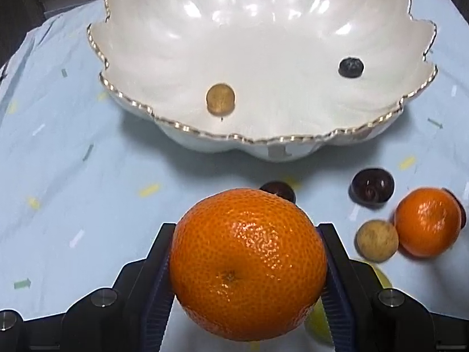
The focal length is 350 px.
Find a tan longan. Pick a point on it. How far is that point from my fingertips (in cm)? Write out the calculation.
Where the fingertips would meet: at (245, 234), depth ≈ 13.1 cm
Tan longan: at (220, 99), depth ≈ 26.3 cm
Ahead = object depth − fingertip depth = 26.3 − 13.1 = 13.2 cm
Right of the fingertips ≈ -1.9 cm
Down from the fingertips ≈ -6.8 cm
Total distance = √(ahead² + right² + down²) = √(13.2² + (-1.9)² + (-6.8)²) = 15.0 cm
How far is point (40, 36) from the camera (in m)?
0.35
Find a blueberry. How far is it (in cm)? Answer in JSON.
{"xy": [351, 66], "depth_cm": 29.2}
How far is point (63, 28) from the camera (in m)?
0.36
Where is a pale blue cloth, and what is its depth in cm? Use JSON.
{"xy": [51, 189], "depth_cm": 23.4}
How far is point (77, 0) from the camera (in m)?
0.52
